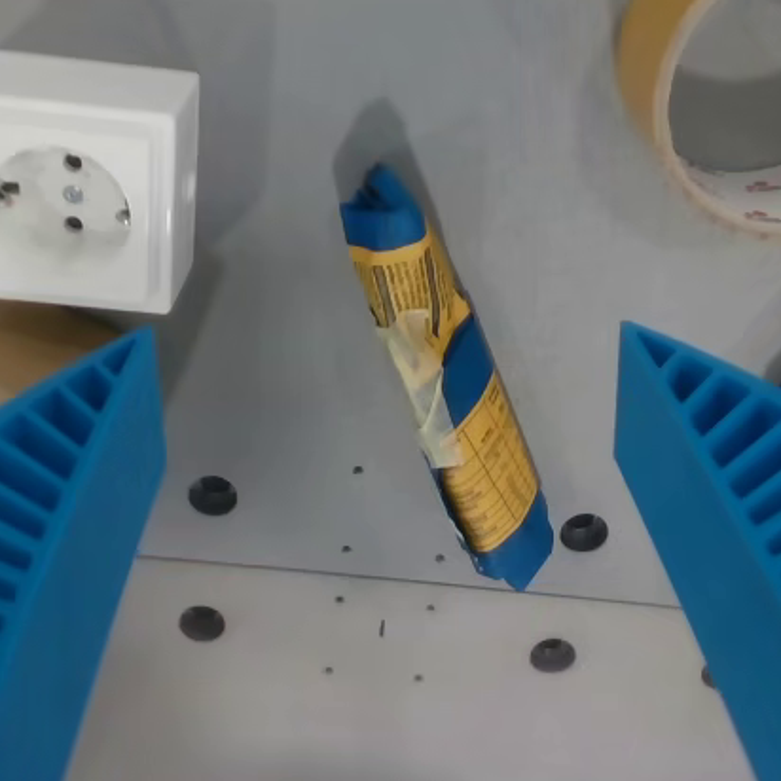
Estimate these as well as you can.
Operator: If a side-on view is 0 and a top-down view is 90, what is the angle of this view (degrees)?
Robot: 60°.
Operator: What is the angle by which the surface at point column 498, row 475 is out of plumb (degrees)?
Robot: 43°.
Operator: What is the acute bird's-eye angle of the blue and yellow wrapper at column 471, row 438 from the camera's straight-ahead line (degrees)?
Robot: 17°.
